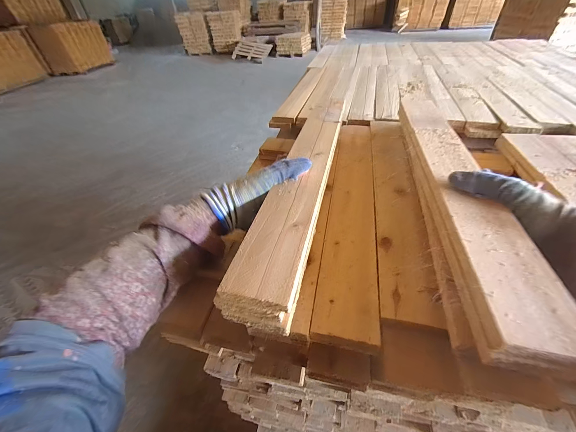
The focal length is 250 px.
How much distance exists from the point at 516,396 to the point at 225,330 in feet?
0.867

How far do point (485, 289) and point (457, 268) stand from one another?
37 millimetres

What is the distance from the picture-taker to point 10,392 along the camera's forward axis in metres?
0.171

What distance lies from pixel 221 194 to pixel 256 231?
0.252 feet

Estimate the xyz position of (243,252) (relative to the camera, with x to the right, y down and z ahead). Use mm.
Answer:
(-42, 35, 236)

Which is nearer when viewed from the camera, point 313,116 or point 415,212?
point 415,212

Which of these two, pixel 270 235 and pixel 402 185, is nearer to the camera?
pixel 270 235

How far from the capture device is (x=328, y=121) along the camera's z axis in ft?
1.512

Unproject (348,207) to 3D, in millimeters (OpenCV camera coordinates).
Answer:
(88, -13, 363)

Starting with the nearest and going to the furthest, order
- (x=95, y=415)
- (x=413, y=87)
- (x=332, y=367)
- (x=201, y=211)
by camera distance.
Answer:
(x=95, y=415) < (x=332, y=367) < (x=201, y=211) < (x=413, y=87)

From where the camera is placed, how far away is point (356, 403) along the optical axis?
33.3cm

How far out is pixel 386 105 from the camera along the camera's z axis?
662mm

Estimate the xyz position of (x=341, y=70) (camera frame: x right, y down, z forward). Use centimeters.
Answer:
(20.7, -56.8, 97.4)

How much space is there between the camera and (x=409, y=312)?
237 millimetres

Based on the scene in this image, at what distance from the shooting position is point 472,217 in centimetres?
25.3

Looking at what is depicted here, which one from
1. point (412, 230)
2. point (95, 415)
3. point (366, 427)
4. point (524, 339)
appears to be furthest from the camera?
point (366, 427)

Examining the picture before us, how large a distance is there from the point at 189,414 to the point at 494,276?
2093 mm

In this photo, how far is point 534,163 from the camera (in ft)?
1.380

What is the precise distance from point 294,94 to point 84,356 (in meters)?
0.794

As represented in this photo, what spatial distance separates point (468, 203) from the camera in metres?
0.269

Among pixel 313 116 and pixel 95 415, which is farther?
pixel 313 116

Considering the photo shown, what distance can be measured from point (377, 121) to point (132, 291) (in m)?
0.585

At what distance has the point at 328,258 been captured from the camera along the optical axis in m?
0.293
